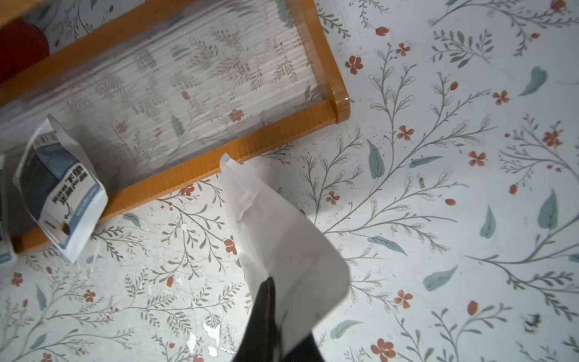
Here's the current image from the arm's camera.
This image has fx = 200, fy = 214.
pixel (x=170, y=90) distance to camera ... 0.229 m
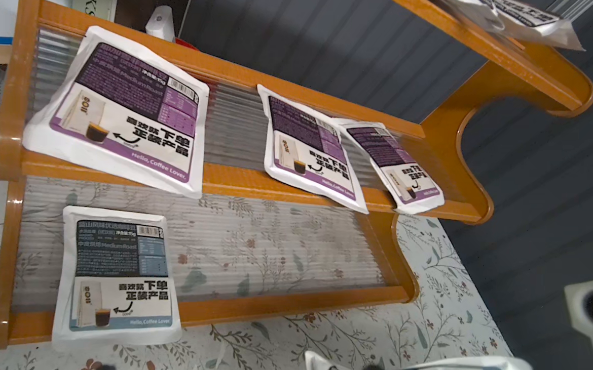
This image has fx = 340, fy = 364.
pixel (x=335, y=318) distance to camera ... 0.438 m
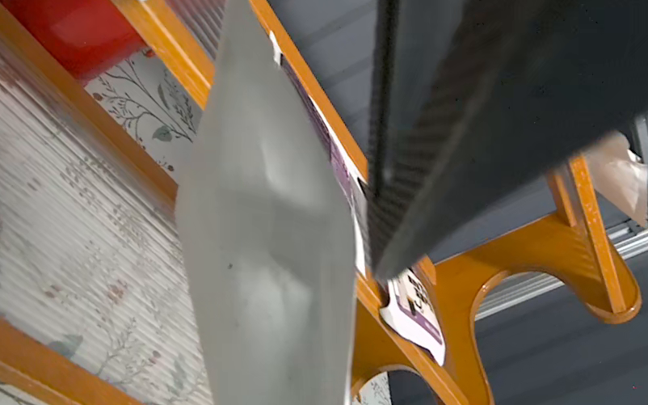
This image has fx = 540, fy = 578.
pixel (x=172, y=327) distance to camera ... 0.387 m
